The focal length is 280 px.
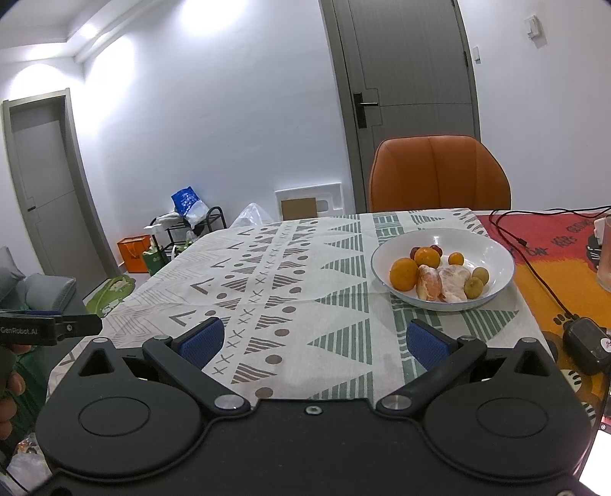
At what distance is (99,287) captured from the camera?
2307mm

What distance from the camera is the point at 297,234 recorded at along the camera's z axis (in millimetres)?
628

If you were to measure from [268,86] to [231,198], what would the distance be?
87.3 centimetres

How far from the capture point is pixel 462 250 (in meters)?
0.41

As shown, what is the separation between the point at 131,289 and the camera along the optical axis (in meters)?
2.15

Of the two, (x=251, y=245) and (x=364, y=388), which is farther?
(x=251, y=245)

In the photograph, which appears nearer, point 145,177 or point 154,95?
point 154,95

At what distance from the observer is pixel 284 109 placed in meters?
1.70

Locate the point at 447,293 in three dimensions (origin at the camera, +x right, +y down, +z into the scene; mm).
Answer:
(163, 50, 320)

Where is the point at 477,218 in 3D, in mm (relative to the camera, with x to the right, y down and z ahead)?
(333, -69, 512)

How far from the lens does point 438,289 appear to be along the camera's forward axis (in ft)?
1.05

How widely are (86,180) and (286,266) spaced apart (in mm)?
2775

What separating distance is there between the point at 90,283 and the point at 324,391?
2991mm

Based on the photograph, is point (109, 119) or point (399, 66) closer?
point (399, 66)

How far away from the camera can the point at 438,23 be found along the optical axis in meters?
1.24

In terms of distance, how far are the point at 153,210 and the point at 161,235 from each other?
0.26 m

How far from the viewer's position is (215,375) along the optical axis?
29.0 cm

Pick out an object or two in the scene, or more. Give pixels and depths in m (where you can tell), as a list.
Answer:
- patterned tablecloth (306,275): 0.458 m
- orange chair (439,176): 0.849 m
- white bowl (497,244): 0.368 m
- black adapter (584,343)
